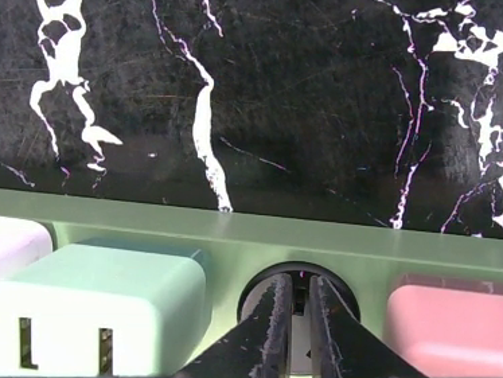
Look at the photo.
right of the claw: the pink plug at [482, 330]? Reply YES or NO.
YES.
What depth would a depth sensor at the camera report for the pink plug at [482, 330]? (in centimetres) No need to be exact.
12
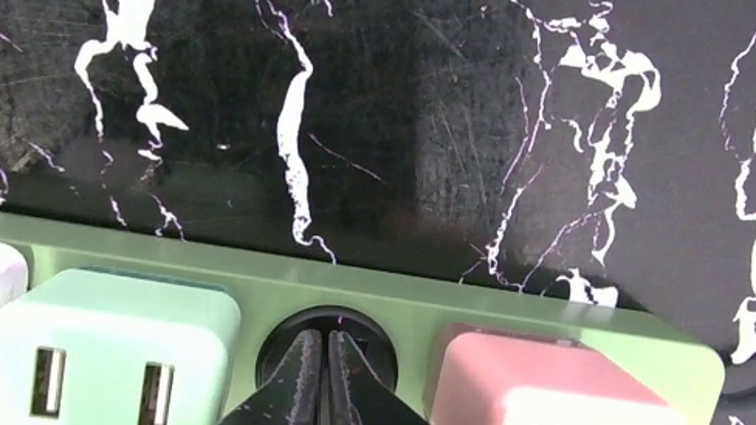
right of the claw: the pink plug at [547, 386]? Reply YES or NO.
YES.
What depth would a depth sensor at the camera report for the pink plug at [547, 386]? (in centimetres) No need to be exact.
12
